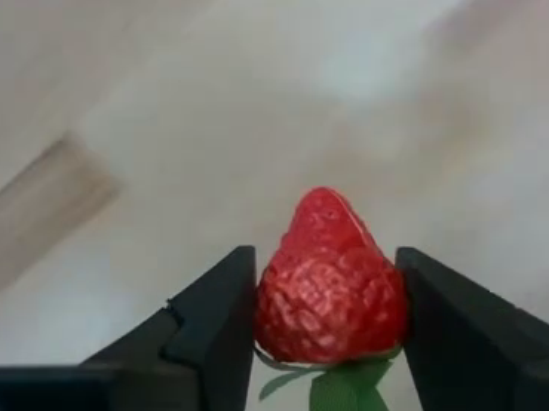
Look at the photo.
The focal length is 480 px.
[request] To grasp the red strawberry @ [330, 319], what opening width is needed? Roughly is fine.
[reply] Approx. 27 millimetres.
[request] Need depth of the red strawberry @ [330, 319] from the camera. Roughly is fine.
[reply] Approx. 87 millimetres.
